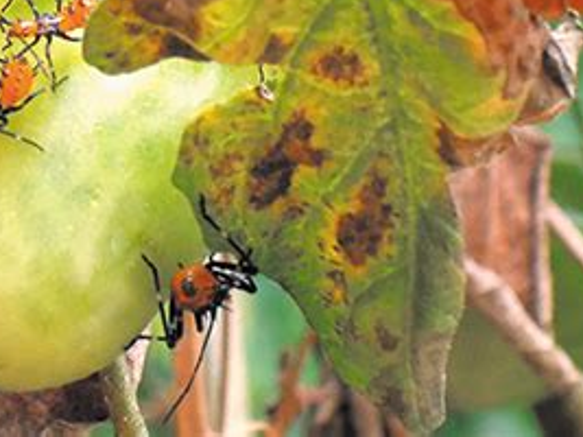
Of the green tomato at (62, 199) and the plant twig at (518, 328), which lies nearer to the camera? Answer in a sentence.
It looks like the green tomato is nearer.
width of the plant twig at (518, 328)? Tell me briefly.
0.5 centimeters or so.
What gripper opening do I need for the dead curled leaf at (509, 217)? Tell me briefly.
1.1 centimeters
